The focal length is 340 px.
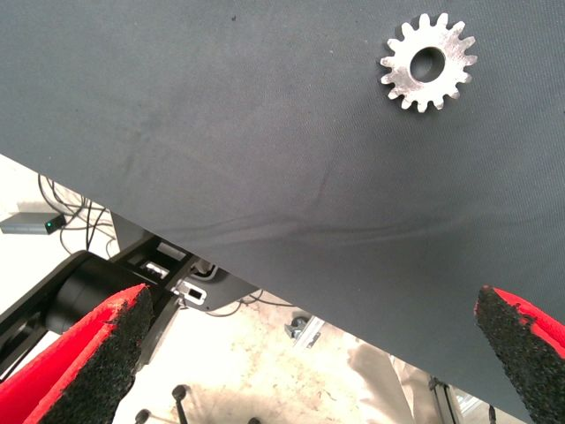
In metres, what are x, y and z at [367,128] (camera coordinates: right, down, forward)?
(0.046, -0.050, 0.191)

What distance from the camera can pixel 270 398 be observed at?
1677mm

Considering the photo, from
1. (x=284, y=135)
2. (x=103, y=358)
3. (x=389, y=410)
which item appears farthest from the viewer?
(x=389, y=410)

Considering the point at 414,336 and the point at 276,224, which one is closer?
the point at 276,224

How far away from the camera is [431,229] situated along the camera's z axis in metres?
0.212

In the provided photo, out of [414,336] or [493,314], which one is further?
[414,336]

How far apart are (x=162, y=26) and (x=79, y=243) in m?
1.496

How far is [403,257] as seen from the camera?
0.733 feet

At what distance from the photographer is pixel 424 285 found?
23.0cm

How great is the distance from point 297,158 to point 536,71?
129mm

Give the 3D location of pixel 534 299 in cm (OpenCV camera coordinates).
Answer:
(16.6, 5.4, 22.4)

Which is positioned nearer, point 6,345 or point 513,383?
point 513,383

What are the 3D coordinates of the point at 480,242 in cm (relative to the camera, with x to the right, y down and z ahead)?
(12.2, 1.5, 21.1)

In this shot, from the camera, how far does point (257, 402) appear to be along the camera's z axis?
1.703 meters

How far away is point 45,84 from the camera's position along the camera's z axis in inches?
8.21

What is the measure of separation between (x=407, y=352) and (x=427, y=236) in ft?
0.331

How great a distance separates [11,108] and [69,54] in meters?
0.060

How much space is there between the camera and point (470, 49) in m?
0.167

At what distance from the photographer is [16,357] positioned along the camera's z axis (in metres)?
0.446

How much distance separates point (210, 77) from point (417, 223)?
151 mm

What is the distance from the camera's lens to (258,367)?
62.91 inches

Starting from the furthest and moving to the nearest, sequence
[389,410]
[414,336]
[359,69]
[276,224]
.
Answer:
[389,410], [414,336], [276,224], [359,69]

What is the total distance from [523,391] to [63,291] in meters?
0.545
